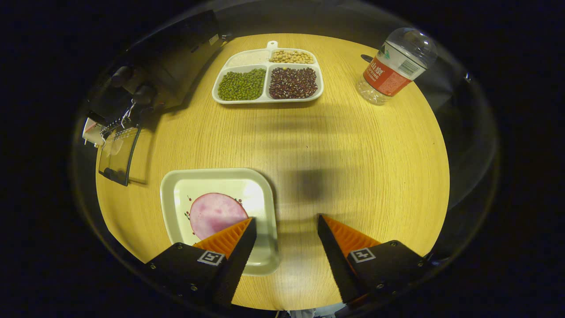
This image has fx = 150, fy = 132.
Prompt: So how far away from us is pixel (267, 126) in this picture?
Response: 15.8 cm

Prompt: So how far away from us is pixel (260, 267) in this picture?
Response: 12.1 cm

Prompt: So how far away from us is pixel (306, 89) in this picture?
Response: 15.4 cm

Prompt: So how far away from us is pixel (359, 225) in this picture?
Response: 13.2 cm

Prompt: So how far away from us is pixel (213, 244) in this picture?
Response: 8.1 cm

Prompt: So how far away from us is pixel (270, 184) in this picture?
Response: 14.4 cm

